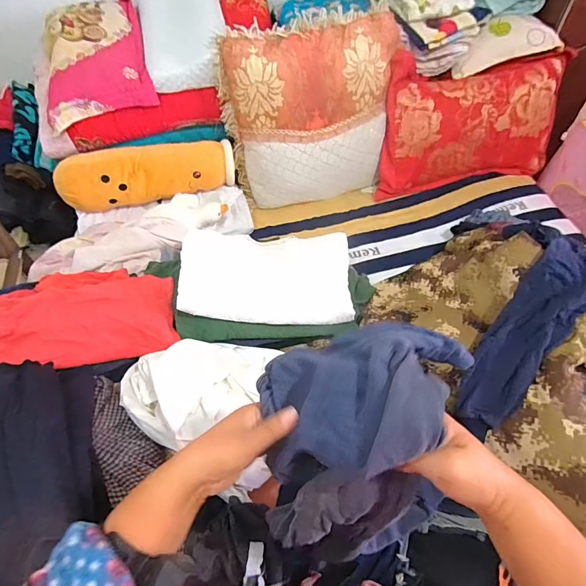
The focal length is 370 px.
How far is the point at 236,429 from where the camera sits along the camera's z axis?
35.7 centimetres

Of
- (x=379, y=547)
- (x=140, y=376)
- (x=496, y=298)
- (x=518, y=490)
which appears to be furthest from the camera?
(x=496, y=298)

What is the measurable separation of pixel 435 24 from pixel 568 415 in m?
1.440

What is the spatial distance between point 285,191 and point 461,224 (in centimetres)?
67.2

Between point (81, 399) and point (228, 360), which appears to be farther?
point (228, 360)

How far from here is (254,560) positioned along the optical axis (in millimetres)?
728

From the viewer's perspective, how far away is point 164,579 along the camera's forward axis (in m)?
0.294

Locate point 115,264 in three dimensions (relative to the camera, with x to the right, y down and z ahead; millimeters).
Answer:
(-590, -87, 1228)

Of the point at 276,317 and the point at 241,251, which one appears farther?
the point at 241,251

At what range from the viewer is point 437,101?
1475 mm

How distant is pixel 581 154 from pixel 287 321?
1.264m

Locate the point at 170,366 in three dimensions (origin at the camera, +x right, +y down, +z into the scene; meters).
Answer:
(-0.306, 0.187, 0.908)

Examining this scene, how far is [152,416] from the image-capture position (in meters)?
0.903

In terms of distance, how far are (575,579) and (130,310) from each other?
1071mm

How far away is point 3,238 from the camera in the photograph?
1.364 metres

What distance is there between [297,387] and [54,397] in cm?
65.5

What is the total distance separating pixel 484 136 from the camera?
1.581 m

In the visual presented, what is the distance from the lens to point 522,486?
299mm

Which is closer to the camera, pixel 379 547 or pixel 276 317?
pixel 379 547

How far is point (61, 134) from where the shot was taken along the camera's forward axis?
1331mm

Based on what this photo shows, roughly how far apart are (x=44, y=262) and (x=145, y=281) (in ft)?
1.578

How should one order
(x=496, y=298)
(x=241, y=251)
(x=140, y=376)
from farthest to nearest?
(x=241, y=251)
(x=496, y=298)
(x=140, y=376)

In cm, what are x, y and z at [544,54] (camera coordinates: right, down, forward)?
(95.5, -89.9, 155.9)
